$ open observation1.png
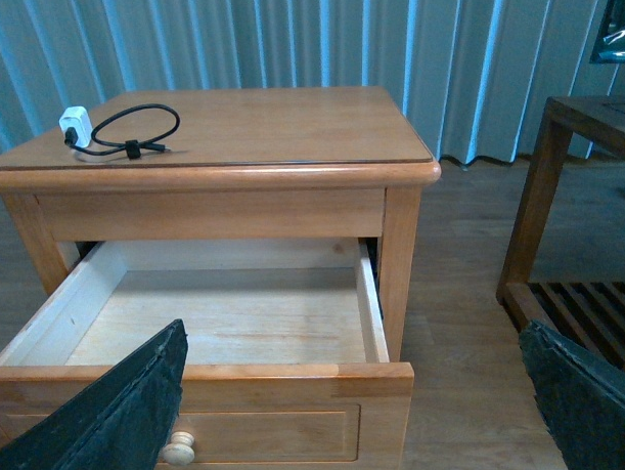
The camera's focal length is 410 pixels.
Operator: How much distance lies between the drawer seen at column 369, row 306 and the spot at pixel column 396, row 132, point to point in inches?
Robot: 8.4 in.
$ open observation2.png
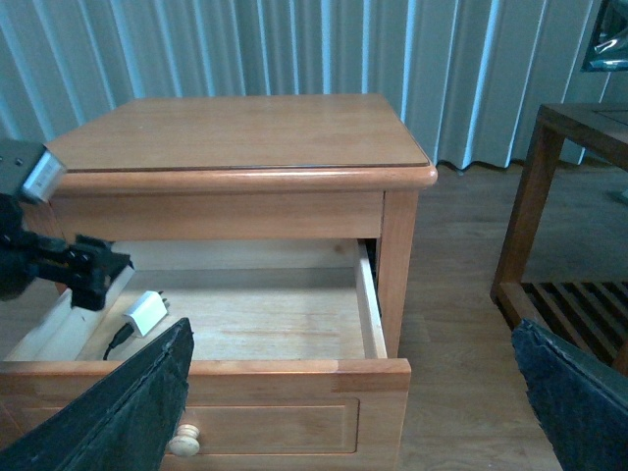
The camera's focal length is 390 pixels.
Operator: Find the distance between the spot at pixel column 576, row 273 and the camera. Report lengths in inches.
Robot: 40.9 in.
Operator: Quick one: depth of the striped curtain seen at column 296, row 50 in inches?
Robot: 56.5 in.
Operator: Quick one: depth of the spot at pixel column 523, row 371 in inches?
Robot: 3.8 in.
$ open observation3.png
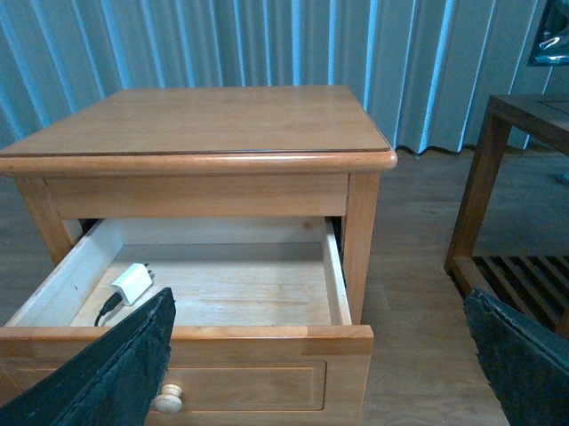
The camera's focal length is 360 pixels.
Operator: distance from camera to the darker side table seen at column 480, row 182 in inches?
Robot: 31.4 in.
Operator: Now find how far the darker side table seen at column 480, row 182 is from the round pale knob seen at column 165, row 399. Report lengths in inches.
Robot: 30.5 in.
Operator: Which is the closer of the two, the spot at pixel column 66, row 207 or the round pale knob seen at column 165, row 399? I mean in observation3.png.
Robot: The round pale knob seen at column 165, row 399.
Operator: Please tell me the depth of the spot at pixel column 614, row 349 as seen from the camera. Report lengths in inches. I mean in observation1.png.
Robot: 29.0 in.
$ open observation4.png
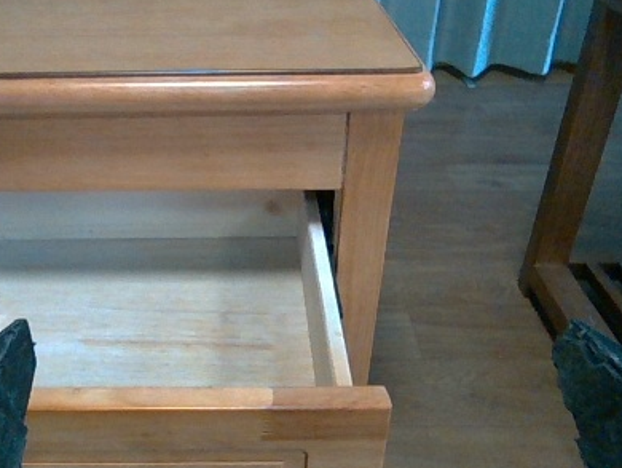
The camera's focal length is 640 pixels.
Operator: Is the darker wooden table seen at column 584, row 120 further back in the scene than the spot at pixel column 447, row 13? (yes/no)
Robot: No.
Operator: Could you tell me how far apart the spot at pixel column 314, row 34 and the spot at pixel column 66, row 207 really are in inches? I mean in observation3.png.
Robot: 50.0 in.
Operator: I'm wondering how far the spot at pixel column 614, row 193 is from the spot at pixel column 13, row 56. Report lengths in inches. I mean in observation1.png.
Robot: 85.2 in.
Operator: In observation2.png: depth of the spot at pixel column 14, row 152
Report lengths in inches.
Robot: 10.1 in.
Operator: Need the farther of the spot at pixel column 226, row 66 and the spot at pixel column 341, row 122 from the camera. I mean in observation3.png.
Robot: The spot at pixel column 226, row 66.
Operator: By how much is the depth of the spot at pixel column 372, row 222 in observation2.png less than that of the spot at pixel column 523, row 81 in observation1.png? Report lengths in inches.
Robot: 40.2 in.
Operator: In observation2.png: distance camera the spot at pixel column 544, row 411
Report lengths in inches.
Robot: 3.4 in.
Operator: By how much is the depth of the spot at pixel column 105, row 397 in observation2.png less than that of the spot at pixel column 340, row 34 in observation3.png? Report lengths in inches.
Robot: 52.9 in.
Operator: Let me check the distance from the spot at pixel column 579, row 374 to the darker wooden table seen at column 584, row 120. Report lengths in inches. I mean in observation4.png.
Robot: 31.8 in.
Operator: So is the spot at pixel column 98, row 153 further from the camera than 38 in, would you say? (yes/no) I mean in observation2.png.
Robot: No.
